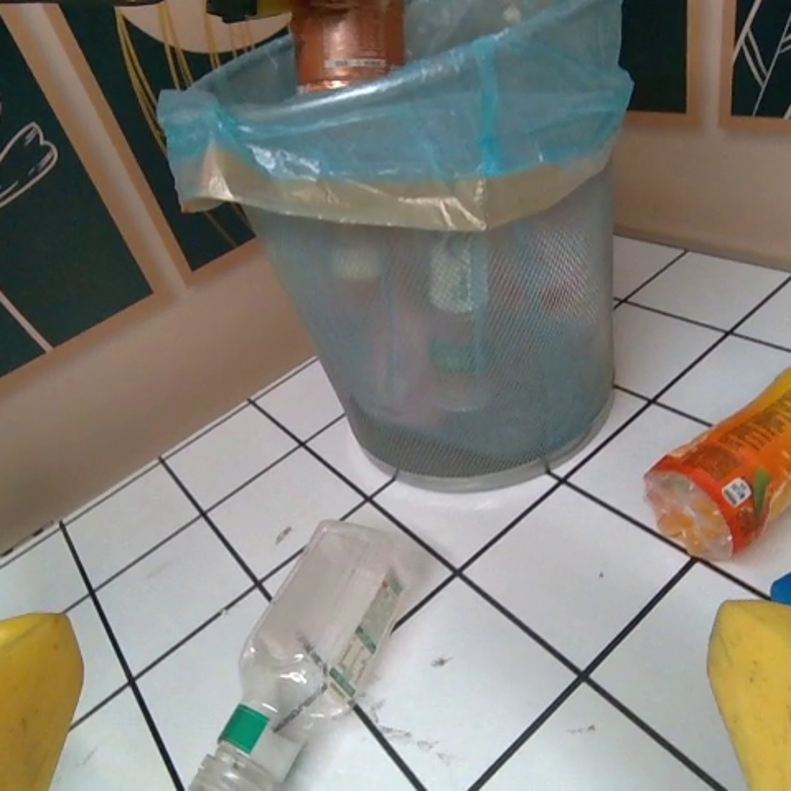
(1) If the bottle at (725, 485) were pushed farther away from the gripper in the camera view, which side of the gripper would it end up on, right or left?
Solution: right
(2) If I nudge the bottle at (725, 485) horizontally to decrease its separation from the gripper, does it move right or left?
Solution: left
